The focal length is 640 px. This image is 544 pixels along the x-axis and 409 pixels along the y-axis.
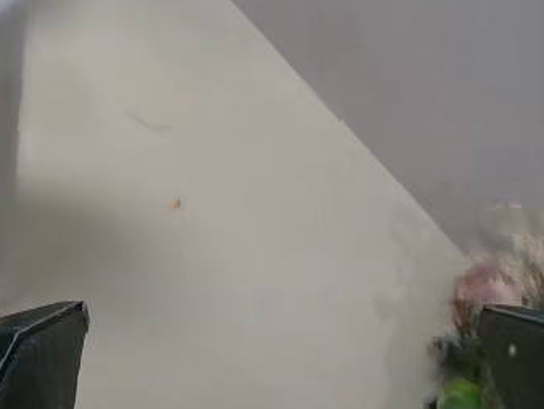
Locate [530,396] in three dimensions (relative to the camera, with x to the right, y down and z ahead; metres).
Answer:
(0.036, 0.027, 0.090)

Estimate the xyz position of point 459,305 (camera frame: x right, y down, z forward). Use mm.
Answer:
(108, 59, 374)

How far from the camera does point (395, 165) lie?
16.98 inches

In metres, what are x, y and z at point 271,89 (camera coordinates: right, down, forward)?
(-0.001, -0.071, 0.406)

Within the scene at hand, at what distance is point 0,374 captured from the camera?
0.067 meters

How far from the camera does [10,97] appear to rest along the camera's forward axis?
16.3 centimetres

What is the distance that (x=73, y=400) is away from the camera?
0.315 ft

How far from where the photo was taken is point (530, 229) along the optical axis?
364 millimetres

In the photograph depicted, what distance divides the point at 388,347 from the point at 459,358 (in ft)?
0.133

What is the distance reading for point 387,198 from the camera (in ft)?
1.350

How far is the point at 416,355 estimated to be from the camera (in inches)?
14.12

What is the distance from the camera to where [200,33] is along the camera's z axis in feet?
1.306

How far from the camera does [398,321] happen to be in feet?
1.195
